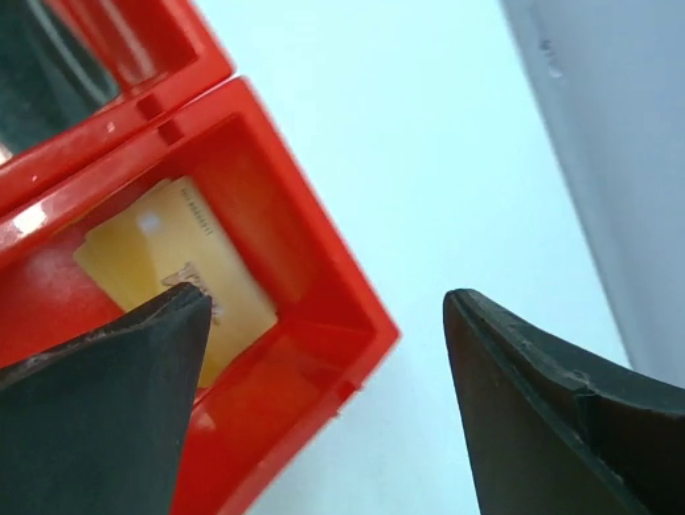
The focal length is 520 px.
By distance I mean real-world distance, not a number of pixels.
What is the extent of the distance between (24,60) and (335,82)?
0.155 m

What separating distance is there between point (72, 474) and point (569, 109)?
0.439 metres

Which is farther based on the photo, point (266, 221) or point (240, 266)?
point (240, 266)

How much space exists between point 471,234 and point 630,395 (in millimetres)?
284

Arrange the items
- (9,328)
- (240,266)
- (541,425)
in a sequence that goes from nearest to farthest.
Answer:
1. (541,425)
2. (9,328)
3. (240,266)

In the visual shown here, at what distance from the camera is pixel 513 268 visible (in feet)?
1.227

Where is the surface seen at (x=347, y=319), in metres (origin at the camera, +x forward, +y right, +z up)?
(0.214, 0.002, -0.025)

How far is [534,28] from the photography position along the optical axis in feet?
1.321

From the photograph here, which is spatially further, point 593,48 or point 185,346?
point 593,48

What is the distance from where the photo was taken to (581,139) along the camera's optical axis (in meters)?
0.426

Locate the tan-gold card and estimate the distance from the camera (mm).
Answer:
[172,272], 230 mm

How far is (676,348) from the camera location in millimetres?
454

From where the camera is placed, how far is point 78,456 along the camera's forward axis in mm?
76

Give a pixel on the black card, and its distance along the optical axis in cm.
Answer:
(7, 13), 19.7 cm

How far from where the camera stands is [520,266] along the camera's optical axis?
0.378 meters

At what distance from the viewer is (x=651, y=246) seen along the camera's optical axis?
0.428m

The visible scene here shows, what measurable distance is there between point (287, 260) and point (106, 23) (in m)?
0.116

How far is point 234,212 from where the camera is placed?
223 mm

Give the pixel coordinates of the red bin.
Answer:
[311, 205]

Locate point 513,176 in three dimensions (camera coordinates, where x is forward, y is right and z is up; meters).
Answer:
(0.378, 0.125, 0.059)
